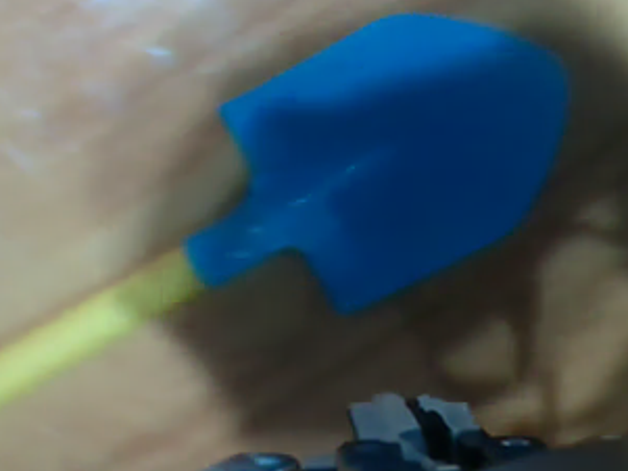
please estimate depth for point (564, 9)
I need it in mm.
372 mm
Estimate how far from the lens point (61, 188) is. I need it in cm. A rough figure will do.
37 cm
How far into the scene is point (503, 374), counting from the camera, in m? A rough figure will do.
0.41 m
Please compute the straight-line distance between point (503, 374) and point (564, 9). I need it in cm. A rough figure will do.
15 cm
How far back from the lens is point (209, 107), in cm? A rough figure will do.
36 cm
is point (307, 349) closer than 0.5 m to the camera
yes
